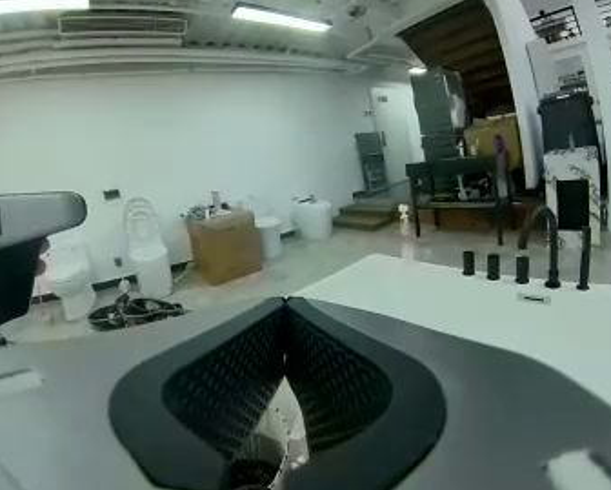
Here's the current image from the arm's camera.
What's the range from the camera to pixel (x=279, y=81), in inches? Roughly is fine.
139 in
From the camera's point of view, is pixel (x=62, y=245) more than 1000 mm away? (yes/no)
Yes
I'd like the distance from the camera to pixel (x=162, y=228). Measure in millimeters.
3022 mm
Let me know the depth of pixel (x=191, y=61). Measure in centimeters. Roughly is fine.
245 cm
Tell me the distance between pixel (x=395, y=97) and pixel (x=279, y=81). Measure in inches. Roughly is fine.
115 in
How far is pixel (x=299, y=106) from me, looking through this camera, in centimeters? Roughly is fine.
379 cm
